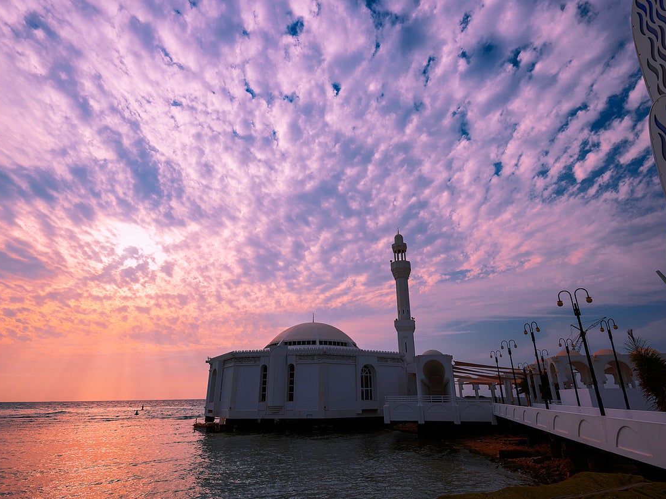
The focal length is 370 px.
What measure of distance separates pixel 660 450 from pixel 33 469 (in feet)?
111

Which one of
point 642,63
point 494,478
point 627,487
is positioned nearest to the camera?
point 627,487

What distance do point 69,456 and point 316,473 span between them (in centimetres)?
2320

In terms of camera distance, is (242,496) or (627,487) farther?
(242,496)

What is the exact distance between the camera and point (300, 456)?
26331 mm

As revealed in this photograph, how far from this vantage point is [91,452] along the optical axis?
32548mm

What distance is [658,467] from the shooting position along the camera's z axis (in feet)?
30.6

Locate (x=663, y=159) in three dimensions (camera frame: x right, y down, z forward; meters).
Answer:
(9.30, -2.53, 10.29)

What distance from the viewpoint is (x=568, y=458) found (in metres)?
17.9

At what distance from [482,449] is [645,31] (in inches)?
1027

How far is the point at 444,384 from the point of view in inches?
1920

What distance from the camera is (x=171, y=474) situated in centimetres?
2223

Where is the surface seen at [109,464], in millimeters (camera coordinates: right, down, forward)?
(-15844, 15241, 26553)

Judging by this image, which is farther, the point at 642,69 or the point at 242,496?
the point at 242,496

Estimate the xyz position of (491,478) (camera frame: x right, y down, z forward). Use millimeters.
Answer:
(7769, 11193, 18017)

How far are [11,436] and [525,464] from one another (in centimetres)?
5806

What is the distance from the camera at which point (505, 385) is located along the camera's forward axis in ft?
145

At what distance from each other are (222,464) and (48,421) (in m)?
74.9

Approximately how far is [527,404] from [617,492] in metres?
37.1

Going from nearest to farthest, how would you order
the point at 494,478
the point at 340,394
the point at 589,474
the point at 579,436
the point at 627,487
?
1. the point at 627,487
2. the point at 589,474
3. the point at 579,436
4. the point at 494,478
5. the point at 340,394

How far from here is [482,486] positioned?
647 inches

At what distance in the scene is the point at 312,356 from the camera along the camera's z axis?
46.9 m

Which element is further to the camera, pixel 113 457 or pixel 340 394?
pixel 340 394
